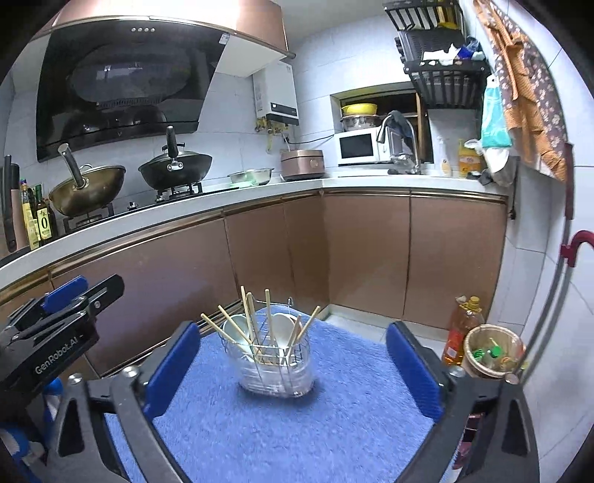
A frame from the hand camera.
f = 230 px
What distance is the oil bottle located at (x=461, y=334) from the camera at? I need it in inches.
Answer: 27.7 inches
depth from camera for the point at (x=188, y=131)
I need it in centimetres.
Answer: 100.3 centimetres
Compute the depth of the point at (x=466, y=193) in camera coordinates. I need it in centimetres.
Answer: 69.5 centimetres
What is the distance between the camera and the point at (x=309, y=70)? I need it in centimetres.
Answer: 137.7 centimetres
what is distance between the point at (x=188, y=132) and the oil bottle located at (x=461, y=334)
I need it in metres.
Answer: 1.624 metres
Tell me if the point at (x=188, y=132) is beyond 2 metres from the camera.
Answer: nope
